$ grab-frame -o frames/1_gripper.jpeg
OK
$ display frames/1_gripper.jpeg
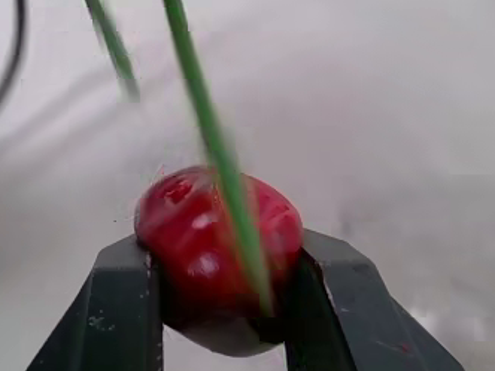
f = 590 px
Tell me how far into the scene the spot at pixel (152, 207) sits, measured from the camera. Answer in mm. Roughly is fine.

84 mm

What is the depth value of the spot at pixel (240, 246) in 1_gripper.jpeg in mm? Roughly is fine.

78 mm

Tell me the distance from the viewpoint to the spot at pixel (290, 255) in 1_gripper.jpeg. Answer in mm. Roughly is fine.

82 mm

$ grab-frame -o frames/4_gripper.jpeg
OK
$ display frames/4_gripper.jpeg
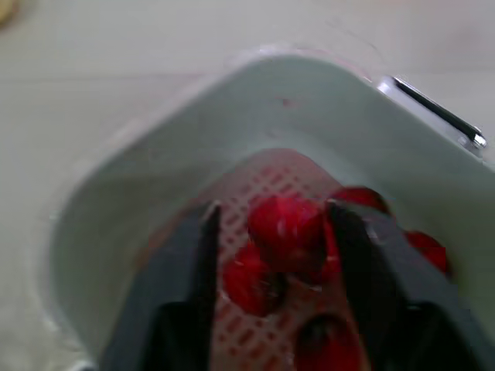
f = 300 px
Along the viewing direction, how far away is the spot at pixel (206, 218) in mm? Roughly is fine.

85 mm

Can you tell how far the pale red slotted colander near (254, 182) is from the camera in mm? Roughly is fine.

164 mm

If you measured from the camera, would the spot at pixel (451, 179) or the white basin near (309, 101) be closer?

the spot at pixel (451, 179)

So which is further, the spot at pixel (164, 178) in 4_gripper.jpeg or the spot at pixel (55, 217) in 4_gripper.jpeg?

the spot at pixel (164, 178) in 4_gripper.jpeg

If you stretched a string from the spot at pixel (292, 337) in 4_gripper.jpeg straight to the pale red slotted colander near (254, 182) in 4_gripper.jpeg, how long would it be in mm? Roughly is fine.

77 mm

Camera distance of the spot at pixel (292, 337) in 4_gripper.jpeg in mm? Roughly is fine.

131 mm

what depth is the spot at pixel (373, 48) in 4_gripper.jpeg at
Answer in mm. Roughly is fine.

238 mm

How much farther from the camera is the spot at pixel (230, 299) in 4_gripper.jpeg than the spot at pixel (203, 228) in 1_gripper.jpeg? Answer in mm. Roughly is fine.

55 mm

